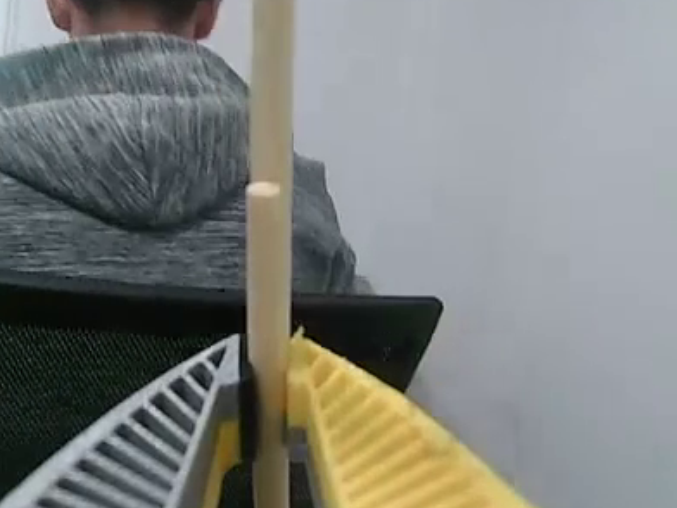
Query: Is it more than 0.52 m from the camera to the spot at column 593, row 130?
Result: Yes
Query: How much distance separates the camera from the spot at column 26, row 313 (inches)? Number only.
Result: 24.1
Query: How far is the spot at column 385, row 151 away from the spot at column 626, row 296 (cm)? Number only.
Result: 76.7
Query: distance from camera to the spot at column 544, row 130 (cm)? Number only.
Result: 140.0
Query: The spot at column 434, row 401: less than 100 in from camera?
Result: Yes
